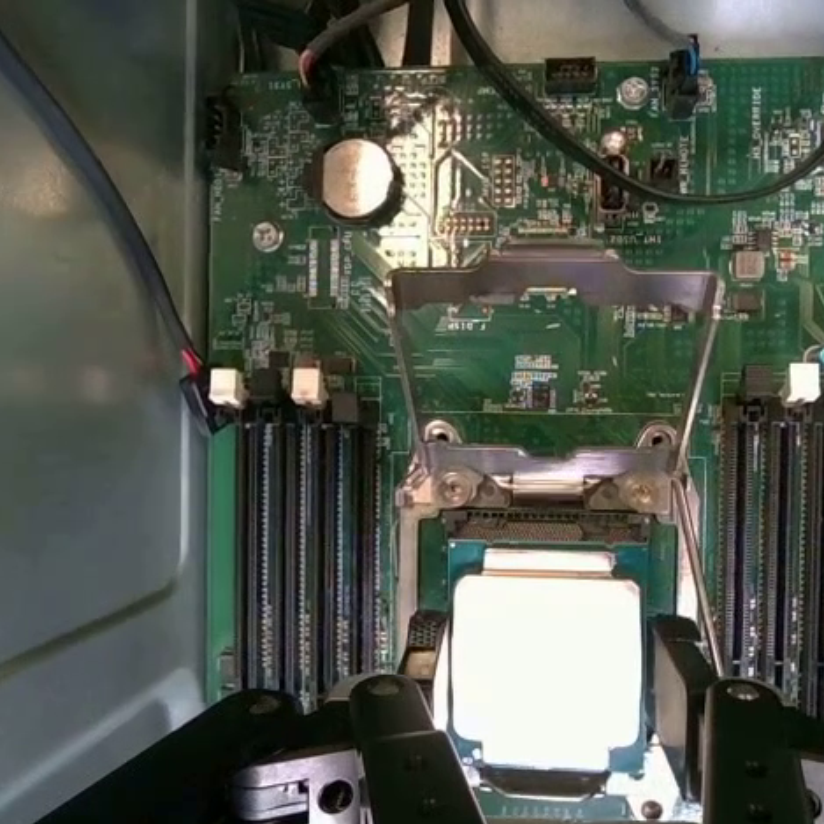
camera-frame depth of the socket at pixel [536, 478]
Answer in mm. 171
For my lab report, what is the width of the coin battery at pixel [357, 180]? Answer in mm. 21
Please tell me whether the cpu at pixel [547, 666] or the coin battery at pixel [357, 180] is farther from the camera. coin battery
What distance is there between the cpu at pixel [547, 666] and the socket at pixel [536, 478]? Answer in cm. 4.7
